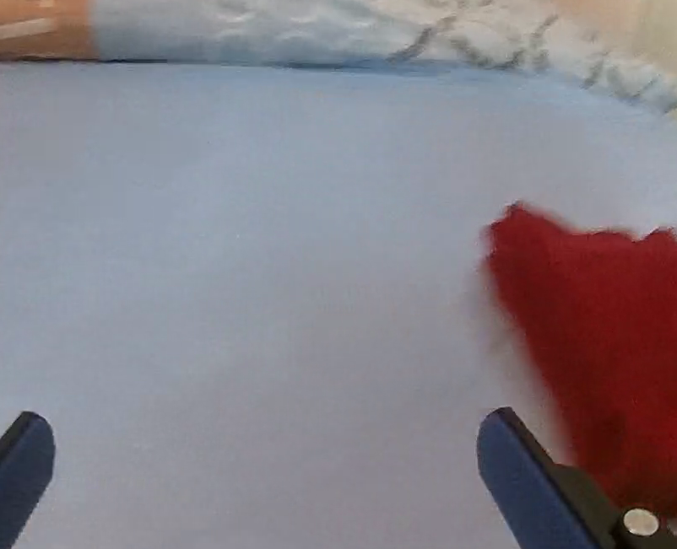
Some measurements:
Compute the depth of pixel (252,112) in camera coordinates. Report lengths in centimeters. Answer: roughly 64.0 centimeters
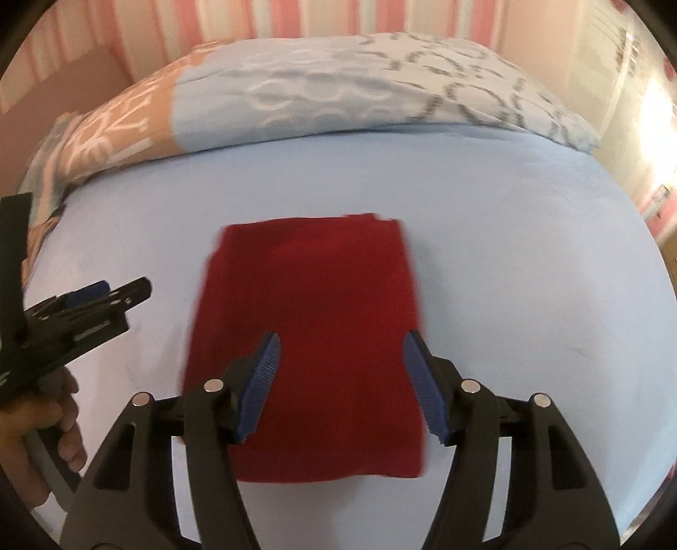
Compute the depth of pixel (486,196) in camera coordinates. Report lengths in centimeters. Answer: roughly 38.1 centimeters
